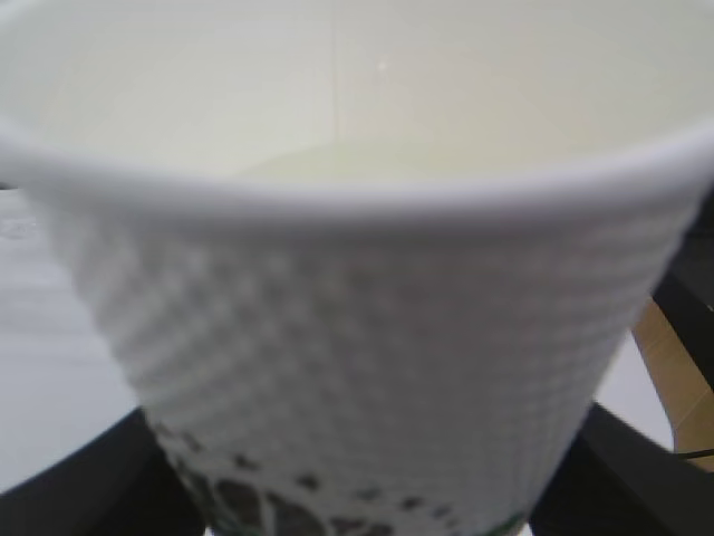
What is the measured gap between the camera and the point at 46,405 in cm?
27.8

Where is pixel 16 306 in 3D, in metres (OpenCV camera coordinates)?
(-0.206, 0.034, 0.335)

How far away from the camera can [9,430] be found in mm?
269

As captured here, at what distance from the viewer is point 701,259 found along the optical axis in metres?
0.351

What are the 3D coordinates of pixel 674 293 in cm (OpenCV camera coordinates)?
(18.9, 2.6, 33.0)

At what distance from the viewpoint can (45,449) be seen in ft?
0.851

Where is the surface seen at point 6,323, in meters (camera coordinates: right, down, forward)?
(-0.206, 0.043, 0.325)

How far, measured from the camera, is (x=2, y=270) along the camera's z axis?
0.362 meters

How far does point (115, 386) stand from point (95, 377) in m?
0.013

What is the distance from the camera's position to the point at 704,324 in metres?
0.313

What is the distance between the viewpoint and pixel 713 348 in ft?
1.005

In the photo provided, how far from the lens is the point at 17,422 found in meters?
0.272

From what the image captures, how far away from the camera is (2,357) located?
306 mm
